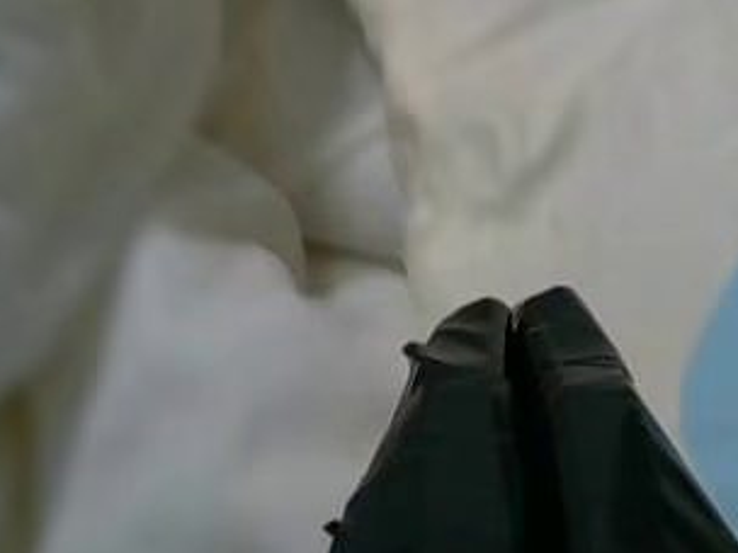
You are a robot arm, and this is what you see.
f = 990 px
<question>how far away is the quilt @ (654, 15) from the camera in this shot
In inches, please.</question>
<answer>Depth: 7.7 in.</answer>
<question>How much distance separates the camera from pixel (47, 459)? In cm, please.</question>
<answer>I'd estimate 15.5 cm.</answer>
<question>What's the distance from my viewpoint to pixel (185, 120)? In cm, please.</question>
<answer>Roughly 18.5 cm from the viewpoint.</answer>
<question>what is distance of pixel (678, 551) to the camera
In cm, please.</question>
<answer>Close to 7.0 cm.</answer>
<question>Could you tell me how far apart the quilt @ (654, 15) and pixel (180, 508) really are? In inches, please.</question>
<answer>I'd say 5.1 in.</answer>
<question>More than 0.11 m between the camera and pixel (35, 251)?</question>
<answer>yes</answer>
